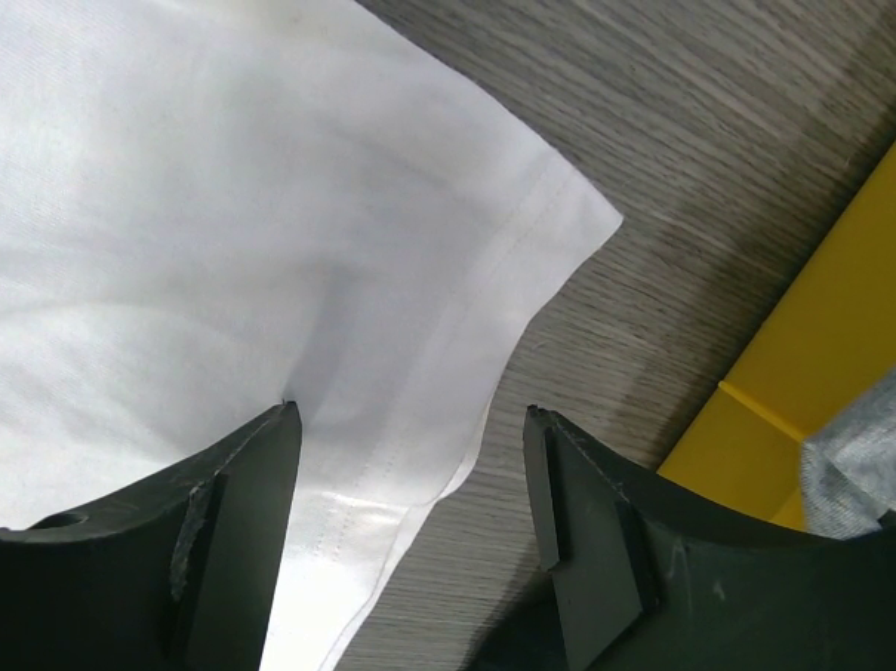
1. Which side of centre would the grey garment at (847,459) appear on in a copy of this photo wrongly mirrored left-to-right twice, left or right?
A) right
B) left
A)
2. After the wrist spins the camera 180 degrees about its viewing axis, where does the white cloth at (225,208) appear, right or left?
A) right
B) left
A)
